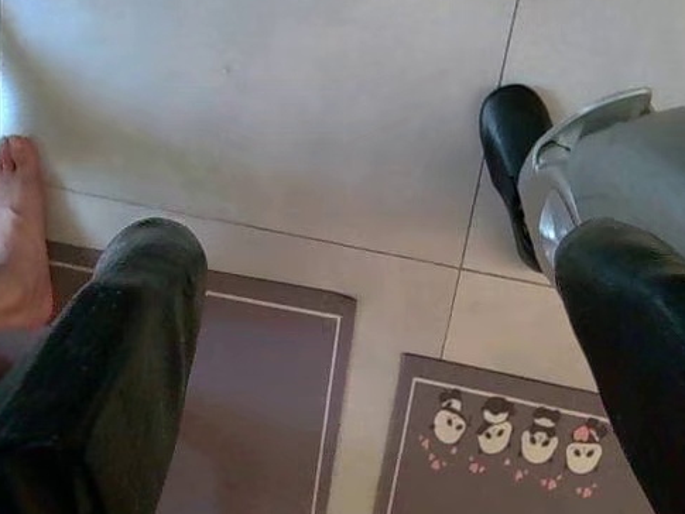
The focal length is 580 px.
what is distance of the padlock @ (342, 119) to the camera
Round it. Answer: I can't spot any padlock.
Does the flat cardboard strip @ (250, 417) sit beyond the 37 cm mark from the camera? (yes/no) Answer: I can't tell, because I don't see any flat cardboard strip.
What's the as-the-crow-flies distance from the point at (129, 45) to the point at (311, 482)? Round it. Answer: about 56 cm
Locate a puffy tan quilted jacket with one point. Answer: This image doesn't seem to have a puffy tan quilted jacket in it.
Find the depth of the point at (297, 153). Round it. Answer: about 62 cm
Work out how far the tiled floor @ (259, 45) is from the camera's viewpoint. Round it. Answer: about 59 cm
